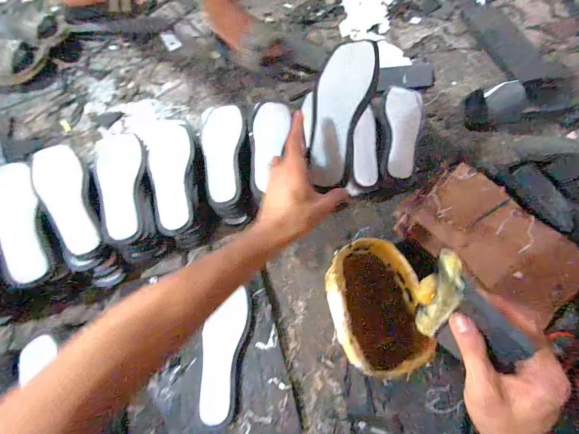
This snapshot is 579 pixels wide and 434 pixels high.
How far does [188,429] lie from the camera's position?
0.496 meters

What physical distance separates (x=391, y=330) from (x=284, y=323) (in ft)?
0.644

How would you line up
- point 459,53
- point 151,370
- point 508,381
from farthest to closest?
point 459,53, point 151,370, point 508,381

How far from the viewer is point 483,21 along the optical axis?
2.979ft

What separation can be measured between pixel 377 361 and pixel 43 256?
0.604 metres

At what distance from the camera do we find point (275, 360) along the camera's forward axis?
0.531 meters

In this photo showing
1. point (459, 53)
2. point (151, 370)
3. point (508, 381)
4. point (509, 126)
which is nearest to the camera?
point (508, 381)

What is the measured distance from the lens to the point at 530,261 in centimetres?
50.7

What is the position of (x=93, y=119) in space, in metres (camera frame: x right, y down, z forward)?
(-0.483, -0.240, 0.746)

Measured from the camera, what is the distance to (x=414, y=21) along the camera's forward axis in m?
0.899

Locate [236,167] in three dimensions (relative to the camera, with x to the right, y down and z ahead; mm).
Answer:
(-100, -94, 575)

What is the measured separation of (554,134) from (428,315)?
735mm

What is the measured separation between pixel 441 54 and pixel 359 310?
0.765m

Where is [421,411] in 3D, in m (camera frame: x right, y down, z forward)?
(0.216, 0.320, 0.497)

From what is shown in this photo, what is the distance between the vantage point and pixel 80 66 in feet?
2.586

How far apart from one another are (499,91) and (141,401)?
988 mm

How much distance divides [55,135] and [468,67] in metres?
1.057

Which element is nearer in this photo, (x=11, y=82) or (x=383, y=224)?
(x=383, y=224)

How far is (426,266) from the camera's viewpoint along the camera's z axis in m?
0.563

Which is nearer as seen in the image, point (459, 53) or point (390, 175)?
point (390, 175)

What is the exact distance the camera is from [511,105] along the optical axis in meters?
0.719

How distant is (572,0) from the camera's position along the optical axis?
1.013 m

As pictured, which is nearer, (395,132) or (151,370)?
(151,370)
